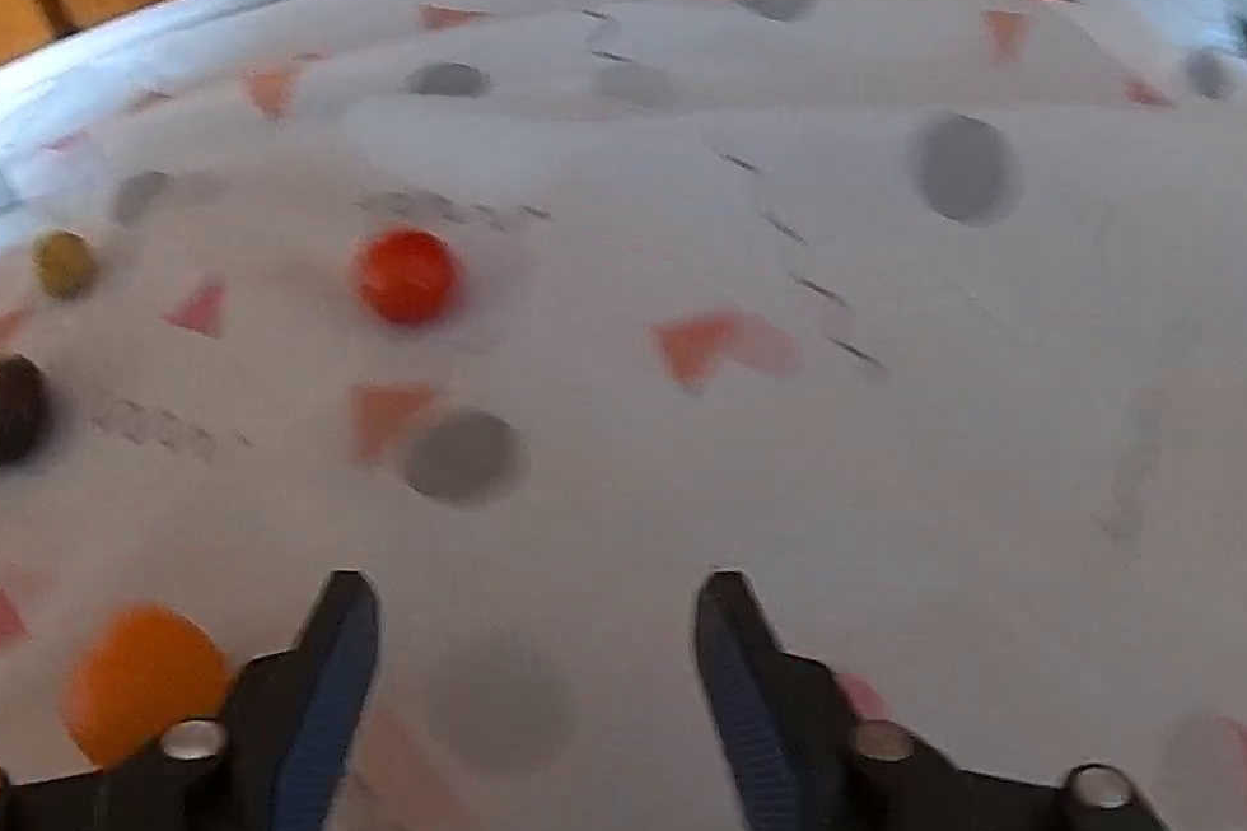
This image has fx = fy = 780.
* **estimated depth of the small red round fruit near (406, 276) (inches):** 9
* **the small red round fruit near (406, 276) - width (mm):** 31
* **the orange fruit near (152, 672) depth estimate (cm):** 14
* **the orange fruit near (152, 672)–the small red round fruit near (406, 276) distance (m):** 0.13
